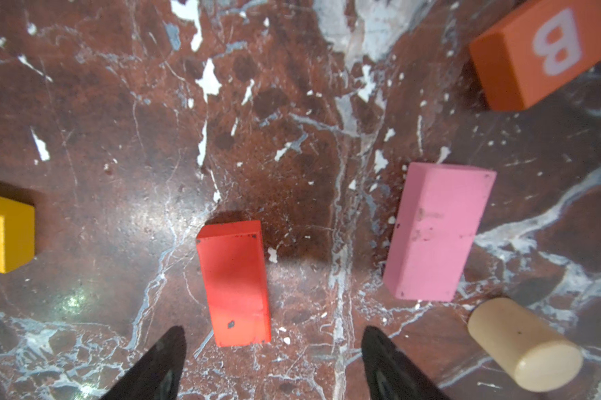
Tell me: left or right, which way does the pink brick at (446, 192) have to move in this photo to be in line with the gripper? left
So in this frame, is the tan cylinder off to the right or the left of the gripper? right
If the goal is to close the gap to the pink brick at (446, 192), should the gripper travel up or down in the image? up
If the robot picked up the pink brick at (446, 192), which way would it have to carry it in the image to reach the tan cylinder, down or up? down
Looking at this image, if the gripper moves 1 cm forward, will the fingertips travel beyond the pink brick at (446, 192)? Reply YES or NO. NO
